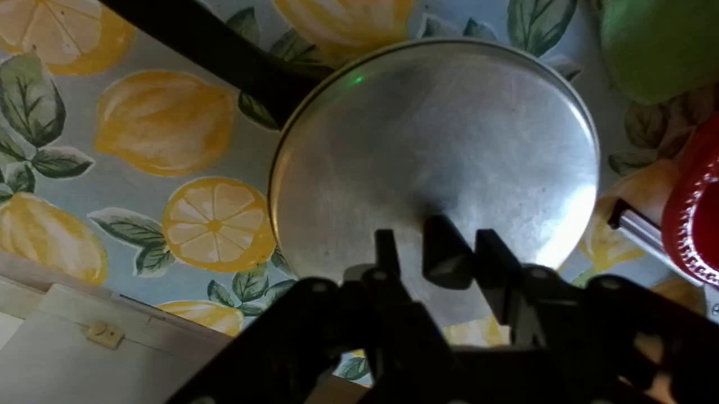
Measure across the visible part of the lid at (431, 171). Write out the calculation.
Actual size ≈ 14.4 cm
Opposite edges: (288, 122), (585, 225)
Size in the image = √((585 - 288)² + (225 - 122)²) = 314 px
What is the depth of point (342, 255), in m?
0.19
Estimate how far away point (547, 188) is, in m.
0.18
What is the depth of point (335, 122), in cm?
16.3
